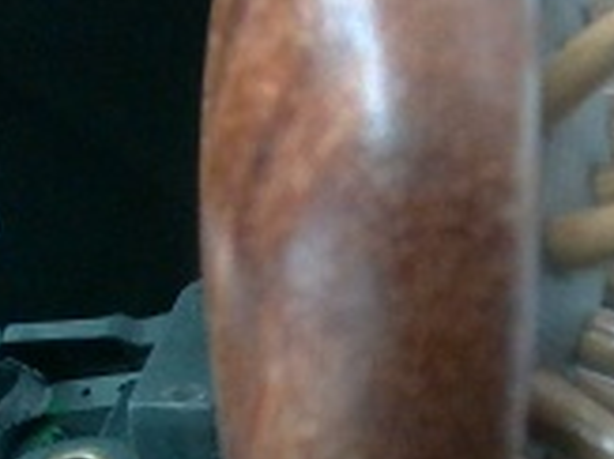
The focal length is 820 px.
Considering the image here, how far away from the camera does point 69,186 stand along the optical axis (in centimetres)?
120.4

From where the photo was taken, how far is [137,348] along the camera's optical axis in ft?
0.740

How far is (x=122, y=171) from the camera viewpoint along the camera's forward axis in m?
1.227

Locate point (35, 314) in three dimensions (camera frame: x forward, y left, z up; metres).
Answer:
(1.235, 0.405, -0.128)

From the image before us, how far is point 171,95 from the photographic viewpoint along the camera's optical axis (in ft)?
3.999

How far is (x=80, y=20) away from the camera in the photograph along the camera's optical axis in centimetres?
113.8

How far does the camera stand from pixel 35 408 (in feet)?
0.721

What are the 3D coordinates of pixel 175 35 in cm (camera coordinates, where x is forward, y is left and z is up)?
(119.3, 18.6, 27.3)

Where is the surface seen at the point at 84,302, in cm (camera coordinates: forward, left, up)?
(126.4, 34.0, -11.4)

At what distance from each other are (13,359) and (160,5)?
100.8 cm

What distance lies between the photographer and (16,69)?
3.688 ft

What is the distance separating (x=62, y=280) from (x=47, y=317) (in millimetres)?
63

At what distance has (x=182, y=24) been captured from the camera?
1190mm

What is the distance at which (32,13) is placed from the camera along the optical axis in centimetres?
111.0
